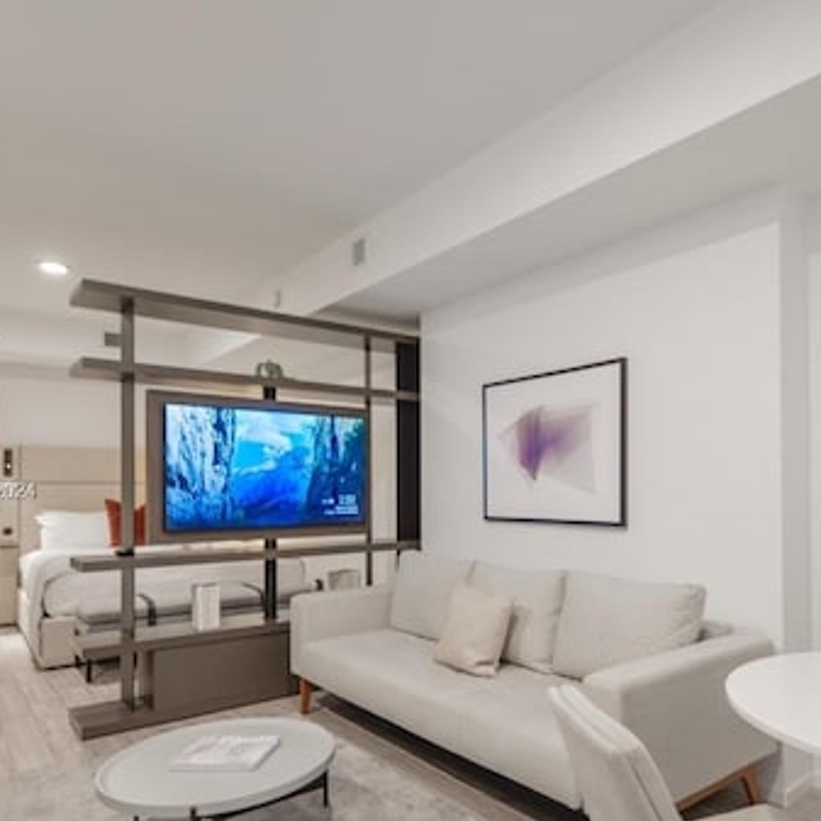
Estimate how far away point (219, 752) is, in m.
2.430
